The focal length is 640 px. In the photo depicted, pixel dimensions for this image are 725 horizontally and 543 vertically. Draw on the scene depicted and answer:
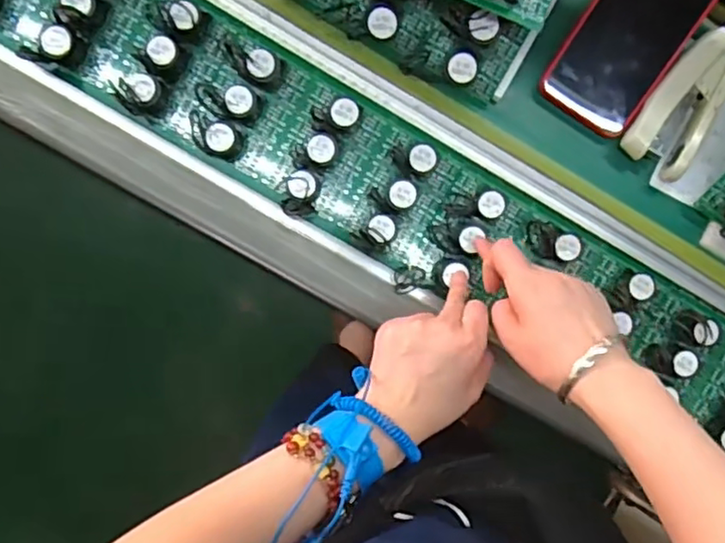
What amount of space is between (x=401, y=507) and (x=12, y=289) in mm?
1041

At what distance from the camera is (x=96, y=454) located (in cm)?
128.6

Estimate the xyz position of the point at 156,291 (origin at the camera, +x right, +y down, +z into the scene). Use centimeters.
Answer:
(-43.0, 4.4, 136.2)

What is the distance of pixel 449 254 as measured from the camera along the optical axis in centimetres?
51.5

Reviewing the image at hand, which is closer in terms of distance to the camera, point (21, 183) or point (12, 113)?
point (12, 113)

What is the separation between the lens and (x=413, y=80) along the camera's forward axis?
1.632 ft

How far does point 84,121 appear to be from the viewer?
1.634 feet

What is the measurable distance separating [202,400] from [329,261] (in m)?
1.001

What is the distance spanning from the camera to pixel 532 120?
506 millimetres

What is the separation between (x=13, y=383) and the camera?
1231mm

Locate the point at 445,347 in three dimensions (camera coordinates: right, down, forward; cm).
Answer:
(5.4, 5.0, 41.1)

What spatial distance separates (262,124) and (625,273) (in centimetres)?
31.9

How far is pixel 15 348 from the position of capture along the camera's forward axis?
1228 millimetres

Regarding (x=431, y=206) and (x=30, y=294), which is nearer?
(x=431, y=206)

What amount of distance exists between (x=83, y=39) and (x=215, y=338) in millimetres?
998

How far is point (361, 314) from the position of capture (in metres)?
0.515

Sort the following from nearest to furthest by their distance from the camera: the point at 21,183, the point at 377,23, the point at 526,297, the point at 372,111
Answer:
the point at 526,297
the point at 377,23
the point at 372,111
the point at 21,183

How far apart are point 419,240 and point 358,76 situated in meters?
0.136

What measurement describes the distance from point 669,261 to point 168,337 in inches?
43.35

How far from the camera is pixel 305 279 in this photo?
1.700 feet

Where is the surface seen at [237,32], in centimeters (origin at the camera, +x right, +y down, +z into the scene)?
(-9.5, -18.5, 50.4)

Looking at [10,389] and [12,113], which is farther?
[10,389]

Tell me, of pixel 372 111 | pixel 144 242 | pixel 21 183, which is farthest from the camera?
pixel 144 242
